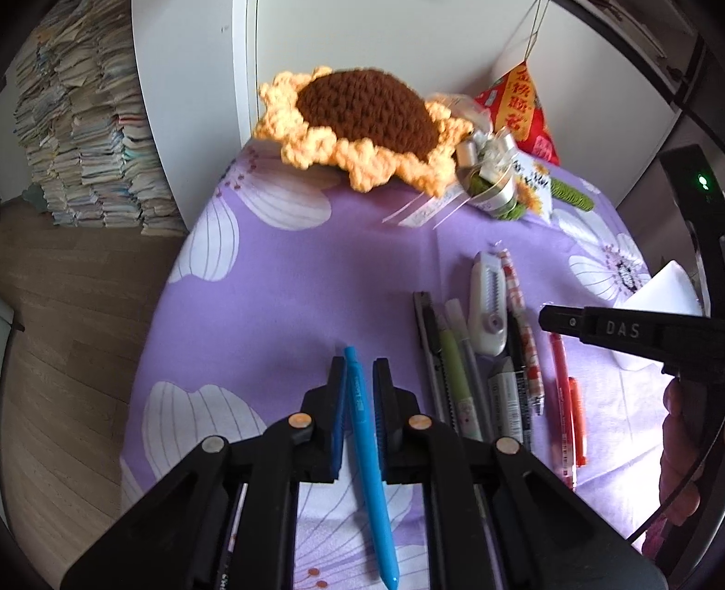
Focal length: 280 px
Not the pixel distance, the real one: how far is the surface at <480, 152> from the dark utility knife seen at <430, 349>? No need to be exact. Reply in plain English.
Straight-line distance, the surface at <480, 152> to the dark utility knife seen at <430, 349>: 19cm.
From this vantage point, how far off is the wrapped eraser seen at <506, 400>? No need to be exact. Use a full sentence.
Judging by eye, the wrapped eraser seen at <506, 400> is 14cm from the camera.
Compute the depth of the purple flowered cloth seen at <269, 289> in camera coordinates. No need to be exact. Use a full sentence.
The z-distance from the camera to the purple flowered cloth seen at <269, 289> is 17cm.
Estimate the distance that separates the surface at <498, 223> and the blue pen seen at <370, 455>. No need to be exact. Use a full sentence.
The straight-line distance between the surface at <498, 223> and the blue pen seen at <370, 455> is 22cm.
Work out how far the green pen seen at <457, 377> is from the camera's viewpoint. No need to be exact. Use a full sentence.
The green pen seen at <457, 377> has a depth from the camera of 15cm.
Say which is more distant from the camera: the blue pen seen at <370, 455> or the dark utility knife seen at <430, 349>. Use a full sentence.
Comparing how far the blue pen seen at <370, 455> and the dark utility knife seen at <430, 349> are from the camera, the farther is the dark utility knife.
